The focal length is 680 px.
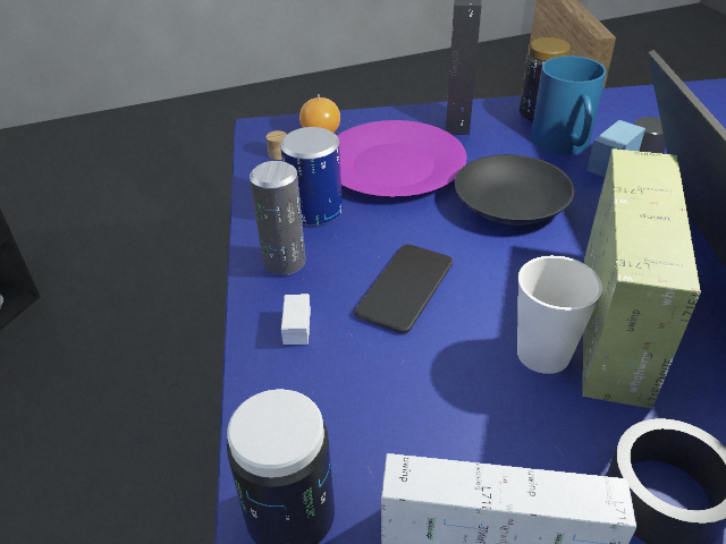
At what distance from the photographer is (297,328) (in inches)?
28.18

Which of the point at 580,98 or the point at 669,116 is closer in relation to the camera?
the point at 669,116

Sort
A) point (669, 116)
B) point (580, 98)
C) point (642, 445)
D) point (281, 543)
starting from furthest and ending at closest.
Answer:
1. point (580, 98)
2. point (669, 116)
3. point (642, 445)
4. point (281, 543)

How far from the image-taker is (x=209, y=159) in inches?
105.06

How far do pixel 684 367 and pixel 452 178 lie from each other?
15.23 inches

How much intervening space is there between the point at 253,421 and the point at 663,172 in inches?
18.83

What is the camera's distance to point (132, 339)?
1.933 meters

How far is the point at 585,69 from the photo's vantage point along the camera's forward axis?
100.4 cm

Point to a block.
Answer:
[614, 139]

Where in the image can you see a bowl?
[514, 188]

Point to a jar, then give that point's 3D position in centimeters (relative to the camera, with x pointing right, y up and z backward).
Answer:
(281, 468), at (-5.7, -13.8, -47.4)

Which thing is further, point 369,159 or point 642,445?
point 369,159

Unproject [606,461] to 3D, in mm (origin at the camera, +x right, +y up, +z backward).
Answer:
(219, -171, -618)

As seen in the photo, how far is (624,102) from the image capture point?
112.9cm

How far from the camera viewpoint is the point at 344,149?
1.016 m

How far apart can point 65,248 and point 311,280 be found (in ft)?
5.671

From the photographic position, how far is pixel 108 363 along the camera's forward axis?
186.6 cm

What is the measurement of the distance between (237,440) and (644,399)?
1.299ft

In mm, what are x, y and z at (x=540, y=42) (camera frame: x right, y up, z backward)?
(268, 348, -1035)

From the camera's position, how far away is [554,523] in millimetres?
498
